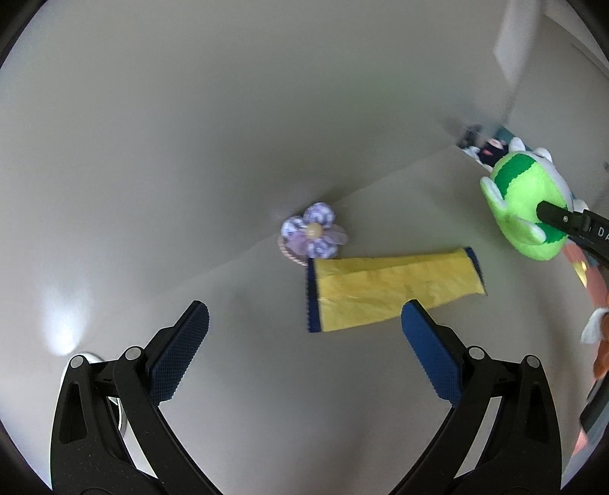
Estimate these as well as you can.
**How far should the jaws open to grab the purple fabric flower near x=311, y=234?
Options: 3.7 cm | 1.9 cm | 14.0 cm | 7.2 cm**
3.7 cm

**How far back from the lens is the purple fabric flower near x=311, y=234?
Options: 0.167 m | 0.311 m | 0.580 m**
0.167 m

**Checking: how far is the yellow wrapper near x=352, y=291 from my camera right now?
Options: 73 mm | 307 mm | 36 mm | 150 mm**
150 mm

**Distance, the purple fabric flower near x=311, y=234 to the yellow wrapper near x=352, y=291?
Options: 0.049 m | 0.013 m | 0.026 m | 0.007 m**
0.049 m

